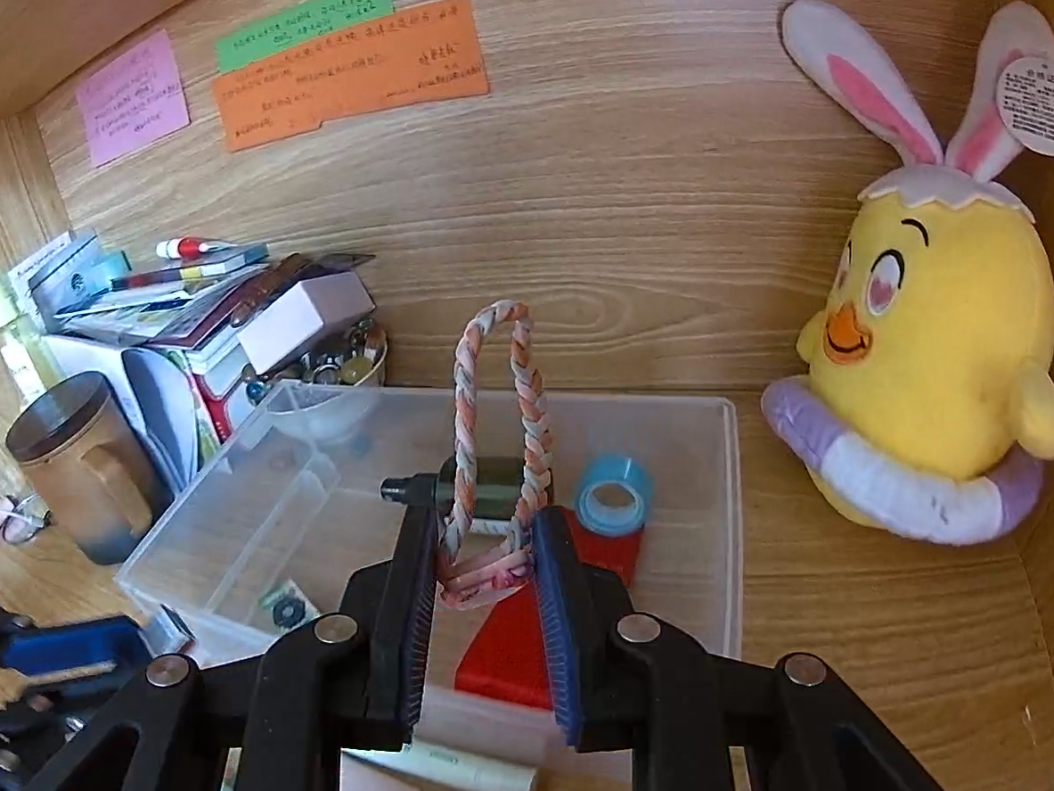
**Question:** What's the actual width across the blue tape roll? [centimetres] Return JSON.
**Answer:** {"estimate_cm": 3.7}

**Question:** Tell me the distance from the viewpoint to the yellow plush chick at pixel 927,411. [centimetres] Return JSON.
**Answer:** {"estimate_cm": 16.9}

